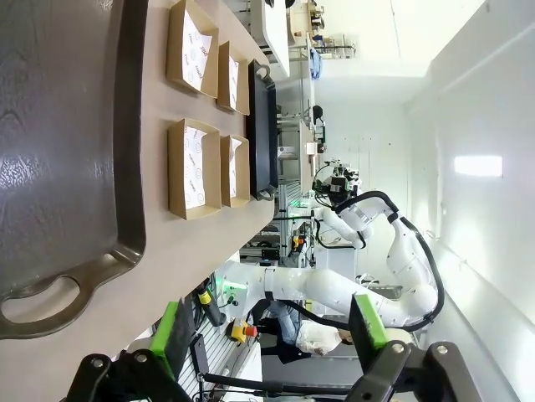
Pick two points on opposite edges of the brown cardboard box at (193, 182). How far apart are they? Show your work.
Real span: about 15.7 cm
Endpoints: (192, 119), (195, 217)
Span in the image = sqrt((195 - 192)^2 + (217 - 119)^2) = 98 px
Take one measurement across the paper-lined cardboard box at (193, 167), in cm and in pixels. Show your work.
Real span: about 15.8 cm
Endpoints: (193, 120), (195, 218)
Span in the image = sqrt((195 - 193)^2 + (218 - 120)^2) = 98 px
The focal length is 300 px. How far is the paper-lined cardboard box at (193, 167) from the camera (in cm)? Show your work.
Distance = focal length * real span / span in the image = 300 * 15.8 / 98 = 48.4 cm
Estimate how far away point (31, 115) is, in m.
0.185
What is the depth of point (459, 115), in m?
2.947
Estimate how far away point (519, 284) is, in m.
1.784
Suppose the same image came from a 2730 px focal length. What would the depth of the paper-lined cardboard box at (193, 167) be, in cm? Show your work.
Distance = focal length * real span / span in the image = 2730 * 15.8 / 98 = 440.1 cm
